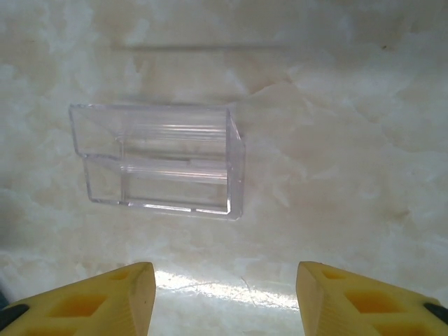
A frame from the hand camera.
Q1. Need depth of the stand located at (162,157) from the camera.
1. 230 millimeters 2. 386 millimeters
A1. 1. 230 millimeters

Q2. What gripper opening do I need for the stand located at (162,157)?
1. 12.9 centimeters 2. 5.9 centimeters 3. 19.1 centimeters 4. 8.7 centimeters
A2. 4. 8.7 centimeters

